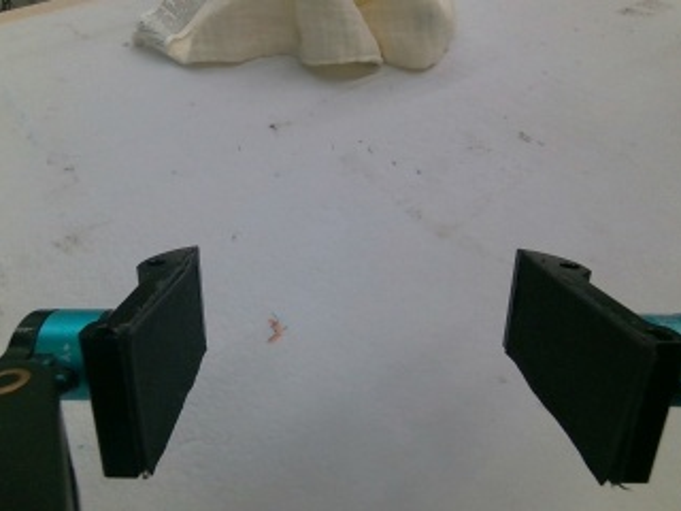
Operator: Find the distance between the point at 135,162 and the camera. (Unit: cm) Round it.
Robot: 24 centimetres.
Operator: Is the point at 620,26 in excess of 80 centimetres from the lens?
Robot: No.
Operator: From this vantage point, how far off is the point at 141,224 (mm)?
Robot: 215 millimetres.
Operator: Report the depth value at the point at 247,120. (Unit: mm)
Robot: 274 millimetres.
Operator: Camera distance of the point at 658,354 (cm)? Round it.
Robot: 7 centimetres.
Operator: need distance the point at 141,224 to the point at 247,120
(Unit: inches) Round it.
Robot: 4 inches.
